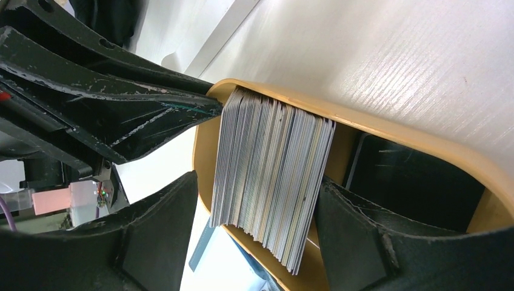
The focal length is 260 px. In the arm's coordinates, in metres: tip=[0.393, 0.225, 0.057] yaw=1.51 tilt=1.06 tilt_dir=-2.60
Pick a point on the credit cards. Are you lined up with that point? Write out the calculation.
Credit cards: pixel (273, 176)
Where the gripper would land if lowered vertically: (260, 174)
Error right in the picture: about 0.009 m
Error up in the picture: about 0.001 m
Picture right, in the arm's axes = (cos(yaw), sin(yaw)) = (cos(1.51), sin(1.51)) = (0.061, 0.998)
Picture up, in the arm's axes = (-sin(yaw), cos(yaw)) = (-0.998, 0.061)
Move = error right * picture right + error up * picture up = 0.009 * (0.061, 0.998) + 0.001 * (-0.998, 0.061) = (0.000, 0.009) m
Goal = tip + move = (0.393, 0.225) + (0.000, 0.009) = (0.393, 0.234) m
Length of the move = sqrt(0.000^2 + 0.009^2) = 0.009 m
Lined up (within 0.02 m)? 0.009 < 0.02, so yes
